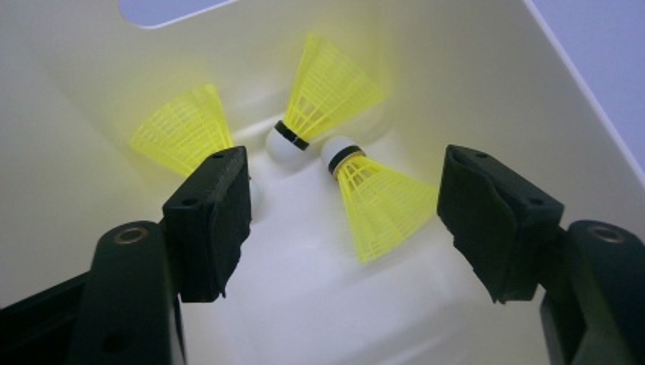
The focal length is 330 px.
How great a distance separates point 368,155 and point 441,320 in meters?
0.122

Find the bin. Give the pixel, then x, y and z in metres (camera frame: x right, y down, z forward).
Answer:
(470,69), at (0.062, -0.048, 0.138)

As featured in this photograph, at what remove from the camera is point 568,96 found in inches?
3.99

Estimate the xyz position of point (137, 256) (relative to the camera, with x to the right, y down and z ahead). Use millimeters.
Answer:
(-37, 15, 66)

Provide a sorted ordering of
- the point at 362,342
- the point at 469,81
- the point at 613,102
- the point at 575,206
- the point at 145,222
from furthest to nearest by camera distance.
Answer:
the point at 613,102
the point at 362,342
the point at 469,81
the point at 575,206
the point at 145,222

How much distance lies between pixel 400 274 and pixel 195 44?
0.192 metres

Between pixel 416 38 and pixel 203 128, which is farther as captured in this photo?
pixel 203 128

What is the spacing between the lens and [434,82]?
0.550 feet

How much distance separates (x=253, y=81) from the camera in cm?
23.2

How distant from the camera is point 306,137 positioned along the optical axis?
0.217 m

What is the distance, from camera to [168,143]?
7.45 inches

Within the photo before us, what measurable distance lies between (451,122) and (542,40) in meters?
0.066

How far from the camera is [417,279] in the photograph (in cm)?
22.4

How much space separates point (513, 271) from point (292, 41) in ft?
0.608

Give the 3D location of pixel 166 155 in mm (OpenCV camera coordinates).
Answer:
(-92, -16, 195)

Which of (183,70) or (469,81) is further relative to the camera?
(183,70)

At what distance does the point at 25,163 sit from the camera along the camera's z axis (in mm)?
123

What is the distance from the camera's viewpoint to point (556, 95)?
0.105 metres
